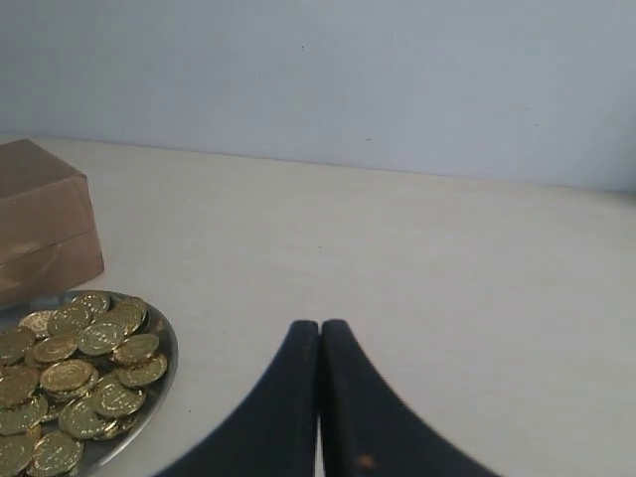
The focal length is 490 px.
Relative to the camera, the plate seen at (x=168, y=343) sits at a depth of 37.8 cm.
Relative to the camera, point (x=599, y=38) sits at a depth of 54.6 cm.
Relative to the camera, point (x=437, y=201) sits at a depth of 62.0 cm.
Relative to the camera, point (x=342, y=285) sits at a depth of 46.7 cm.
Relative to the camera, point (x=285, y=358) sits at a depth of 9.4 cm.
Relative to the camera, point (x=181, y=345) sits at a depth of 39.6 cm.
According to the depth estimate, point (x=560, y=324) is 42.1 cm from the camera.
